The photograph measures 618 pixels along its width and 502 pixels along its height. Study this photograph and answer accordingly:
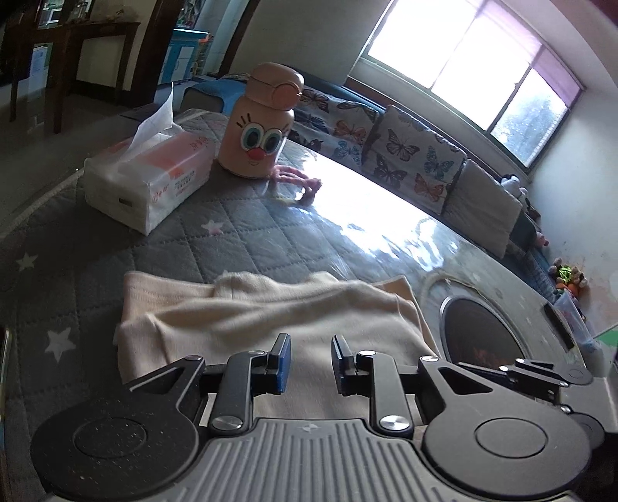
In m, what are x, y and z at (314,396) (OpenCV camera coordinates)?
(0.002, 0.079, 0.170)

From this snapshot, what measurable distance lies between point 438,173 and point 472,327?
1.550 m

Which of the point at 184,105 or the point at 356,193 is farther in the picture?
the point at 184,105

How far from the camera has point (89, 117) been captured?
1.461m

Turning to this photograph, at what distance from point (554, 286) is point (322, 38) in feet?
7.539

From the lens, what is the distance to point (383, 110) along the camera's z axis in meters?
1.589

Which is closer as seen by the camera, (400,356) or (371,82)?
(400,356)

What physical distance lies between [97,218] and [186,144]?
0.374 ft

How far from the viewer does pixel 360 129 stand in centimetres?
155.3

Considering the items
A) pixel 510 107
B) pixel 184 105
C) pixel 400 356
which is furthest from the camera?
pixel 510 107

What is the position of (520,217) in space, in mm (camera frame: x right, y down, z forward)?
(1622, -421, 1777)

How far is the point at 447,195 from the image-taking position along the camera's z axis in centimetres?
172.9

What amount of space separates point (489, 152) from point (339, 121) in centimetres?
171.9

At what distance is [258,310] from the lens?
0.640 feet

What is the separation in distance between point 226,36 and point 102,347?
13.120 feet

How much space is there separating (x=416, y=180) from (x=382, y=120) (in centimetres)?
43.2

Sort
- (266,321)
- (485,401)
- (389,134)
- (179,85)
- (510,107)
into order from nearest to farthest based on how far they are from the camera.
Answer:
(485,401)
(266,321)
(389,134)
(510,107)
(179,85)

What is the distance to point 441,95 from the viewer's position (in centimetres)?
209.1

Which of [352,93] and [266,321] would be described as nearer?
[266,321]

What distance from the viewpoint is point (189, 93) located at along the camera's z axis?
1.018 m

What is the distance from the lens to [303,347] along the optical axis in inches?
7.53

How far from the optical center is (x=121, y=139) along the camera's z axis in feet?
4.667

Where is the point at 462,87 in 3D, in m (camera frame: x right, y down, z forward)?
(1.406, -1.719, 1.991)
